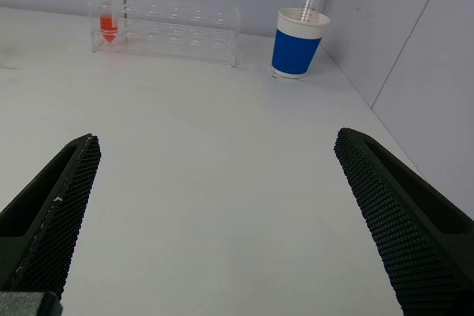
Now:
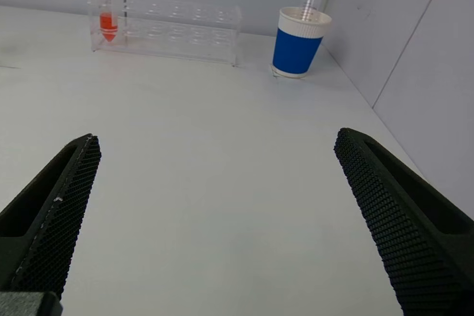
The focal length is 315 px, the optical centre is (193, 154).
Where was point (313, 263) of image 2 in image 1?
[312, 262]
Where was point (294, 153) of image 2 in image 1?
[293, 153]
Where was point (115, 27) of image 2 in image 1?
[115, 28]
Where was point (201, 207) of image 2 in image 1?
[200, 207]
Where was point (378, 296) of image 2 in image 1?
[378, 297]
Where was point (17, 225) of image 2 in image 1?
on the gripper
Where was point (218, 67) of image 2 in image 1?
[217, 68]
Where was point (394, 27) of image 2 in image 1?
[392, 28]
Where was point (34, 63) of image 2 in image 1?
[35, 64]
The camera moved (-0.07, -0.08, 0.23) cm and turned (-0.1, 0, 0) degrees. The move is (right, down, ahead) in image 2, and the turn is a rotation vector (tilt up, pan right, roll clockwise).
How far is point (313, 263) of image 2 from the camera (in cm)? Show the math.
Match in image 1: (312, 262)
Lens distortion: small
With the camera's turn undone = (312, 262) rotated by (0.1, 0, 0) degrees = (312, 261)
Shift in y = 261 - 263 = -2 px, too small to triangulate
Estimated depth ≈ 24.3 cm
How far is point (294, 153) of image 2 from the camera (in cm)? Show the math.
Match in image 1: (293, 153)
Lens distortion: small
With the camera's turn undone = (293, 153) rotated by (0.1, 0, 0) degrees = (293, 152)
Shift in x = 293 - 294 = -1 px, too small to triangulate
Estimated depth ≈ 35.0 cm
